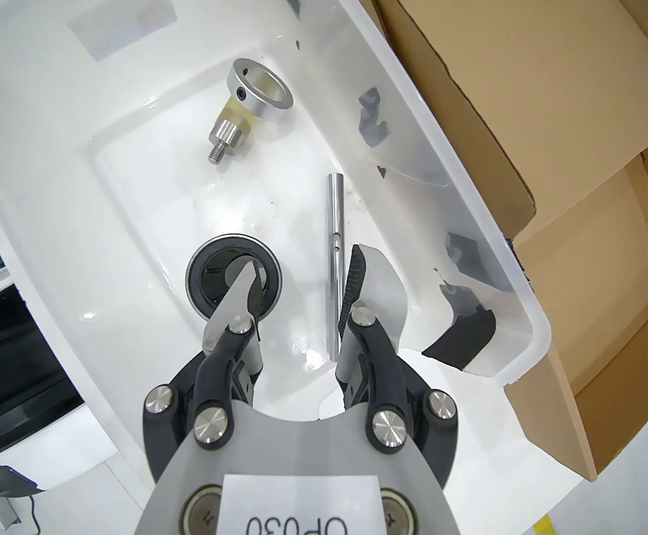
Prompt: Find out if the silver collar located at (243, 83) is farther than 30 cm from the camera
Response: No

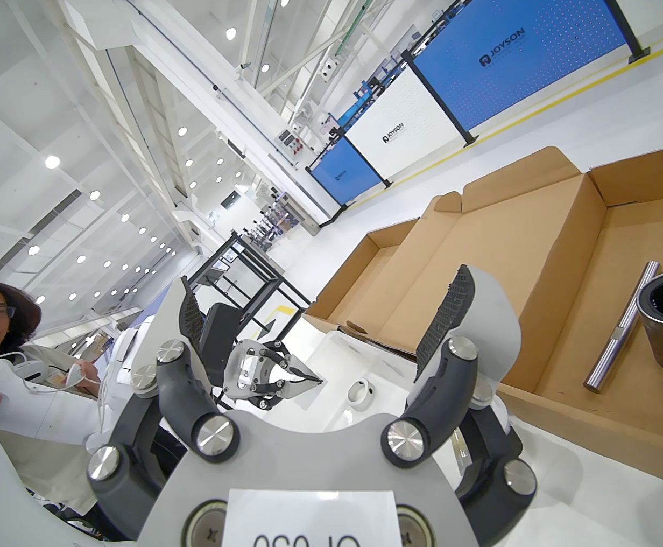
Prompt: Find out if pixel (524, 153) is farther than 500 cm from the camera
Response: No

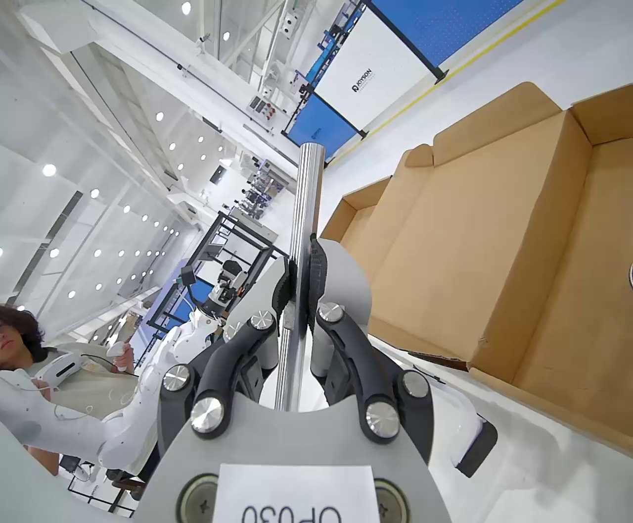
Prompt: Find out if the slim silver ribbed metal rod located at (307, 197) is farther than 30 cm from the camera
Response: No

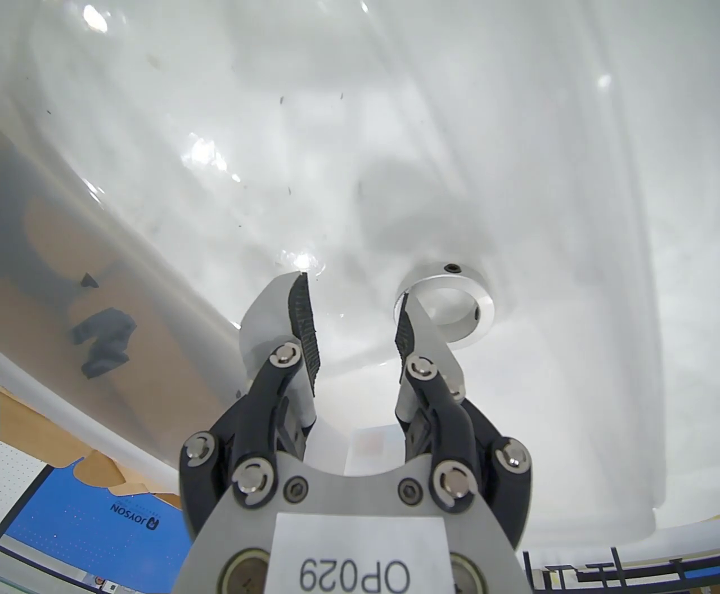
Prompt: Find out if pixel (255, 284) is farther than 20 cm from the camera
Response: No

